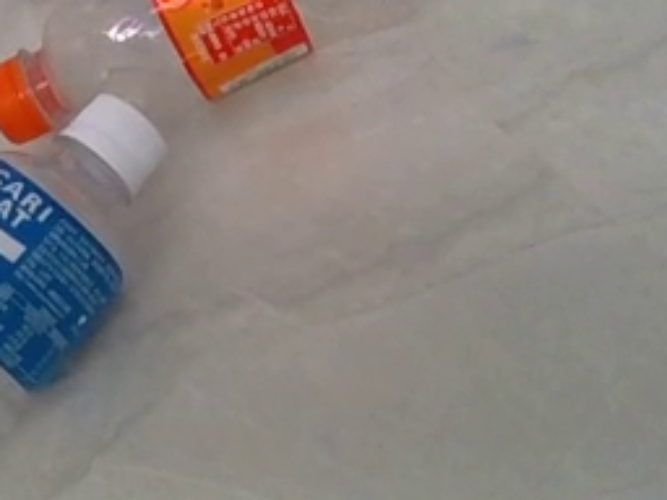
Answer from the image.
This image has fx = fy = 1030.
Let me check the distance from the spot at pixel <444, 412> to the spot at pixel <410, 128>. (Unit: centimeters) No need to be exact. Answer in a sentence.
Answer:
It comes to 10 centimetres.
What's the camera's distance to the spot at pixel <342, 490> (centimeters)? No need to be exact. Answer in a sentence.
Answer:
The spot at pixel <342, 490> sits about 29 centimetres away.
What's the distance to the spot at pixel <74, 472> from the camera position (centimeters)? No need to be exact. Tell me briefly.
Answer:
Maybe 31 centimetres.
Give an estimate of the distance between the spot at pixel <342, 490> and the spot at pixel <657, 243>. (Unit: centimeters) No need to be exact. Tell me briefly.
Answer:
About 11 centimetres apart.
Of the spot at pixel <157, 92> and the spot at pixel <444, 412>, is the latter farther from the camera? Answer yes or no.
Answer:
No.
what is distance of the spot at pixel <196, 115> to the camera
(Unit: centimeters) No need to be exact. Tell me briefly.
Answer:
Maybe 37 centimetres.
